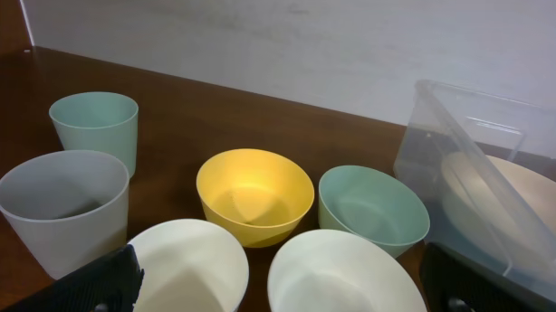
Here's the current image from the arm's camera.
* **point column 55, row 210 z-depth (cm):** 24.4
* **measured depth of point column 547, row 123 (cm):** 39.4
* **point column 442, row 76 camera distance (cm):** 55.3
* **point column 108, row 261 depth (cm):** 8.0
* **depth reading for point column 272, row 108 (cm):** 56.3
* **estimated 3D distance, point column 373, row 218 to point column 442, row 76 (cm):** 36.0
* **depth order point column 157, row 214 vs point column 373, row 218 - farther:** point column 373, row 218
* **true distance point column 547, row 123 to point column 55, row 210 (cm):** 58.3
